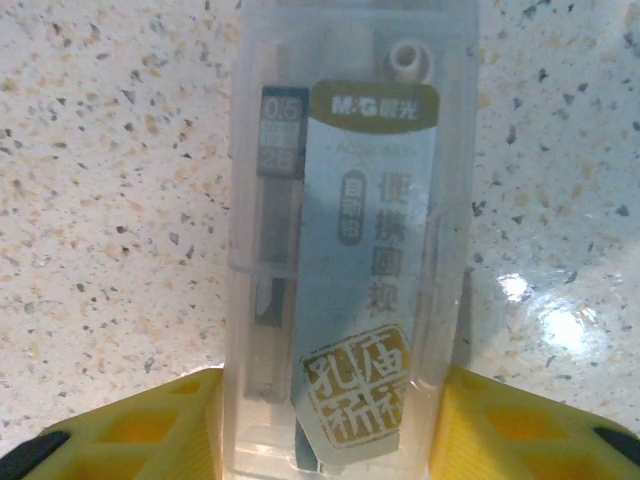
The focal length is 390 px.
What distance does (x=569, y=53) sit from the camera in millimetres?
78

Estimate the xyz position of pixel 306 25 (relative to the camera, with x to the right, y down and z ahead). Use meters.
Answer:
(-0.003, -0.041, 0.074)

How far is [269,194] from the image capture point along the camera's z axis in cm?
7.5

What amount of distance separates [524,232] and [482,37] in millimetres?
42

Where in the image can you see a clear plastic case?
[340, 230]

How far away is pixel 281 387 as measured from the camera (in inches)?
3.25

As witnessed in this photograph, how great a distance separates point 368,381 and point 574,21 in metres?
0.083

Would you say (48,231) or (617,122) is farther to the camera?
(48,231)

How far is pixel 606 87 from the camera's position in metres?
0.079

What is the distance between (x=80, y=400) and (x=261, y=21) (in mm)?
114

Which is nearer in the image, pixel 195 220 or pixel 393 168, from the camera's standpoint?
pixel 393 168

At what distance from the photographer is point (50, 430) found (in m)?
0.065

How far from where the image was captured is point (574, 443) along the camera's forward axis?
59 mm

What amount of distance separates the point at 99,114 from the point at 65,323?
0.058 metres

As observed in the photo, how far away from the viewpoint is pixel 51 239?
10.2 centimetres

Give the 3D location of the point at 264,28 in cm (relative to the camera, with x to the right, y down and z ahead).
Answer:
(-1.1, -4.2, 7.7)

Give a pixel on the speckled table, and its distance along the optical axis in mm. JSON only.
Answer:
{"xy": [110, 200], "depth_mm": 97}

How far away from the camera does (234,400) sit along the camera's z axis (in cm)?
8.7
